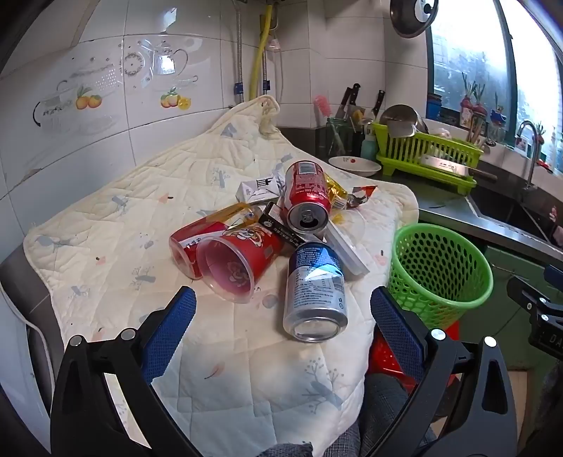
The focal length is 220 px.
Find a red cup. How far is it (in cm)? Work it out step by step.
Position in the image: (245, 246)
Edge pixels: (205, 238), (262, 274)
Size in the image = sqrt((262 - 205)^2 + (274 - 238)^2) = 67 px
Real size: about 8.3 cm
Distance from the camera = focal length * real size / size in the image = 220 * 8.3 / 67 = 27.3 cm
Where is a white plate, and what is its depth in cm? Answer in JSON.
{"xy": [350, 164], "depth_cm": 74.7}
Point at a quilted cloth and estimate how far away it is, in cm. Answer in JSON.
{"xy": [239, 386], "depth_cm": 16.8}
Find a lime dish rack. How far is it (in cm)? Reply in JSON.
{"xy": [397, 153], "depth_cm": 63.4}
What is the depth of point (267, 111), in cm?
56.5
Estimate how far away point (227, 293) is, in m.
0.28
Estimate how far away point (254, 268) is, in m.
0.24
